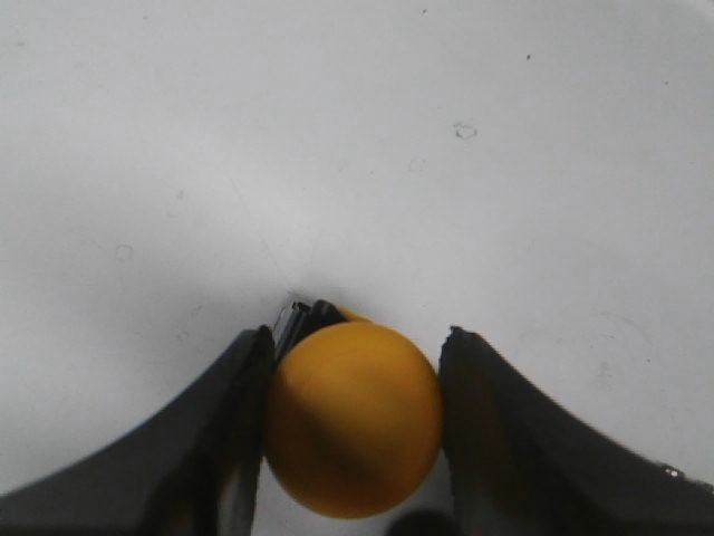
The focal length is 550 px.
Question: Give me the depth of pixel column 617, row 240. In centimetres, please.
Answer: It's 21.7 cm away.

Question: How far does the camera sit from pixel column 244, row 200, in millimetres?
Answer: I'd say 187 mm.

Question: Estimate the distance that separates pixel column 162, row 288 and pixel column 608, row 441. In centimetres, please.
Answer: Around 14.2 cm.

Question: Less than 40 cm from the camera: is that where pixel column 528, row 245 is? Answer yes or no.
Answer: yes

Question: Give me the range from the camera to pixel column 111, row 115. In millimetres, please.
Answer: Pixel column 111, row 115 sits about 180 mm away.

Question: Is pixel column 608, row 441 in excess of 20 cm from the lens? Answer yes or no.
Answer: no

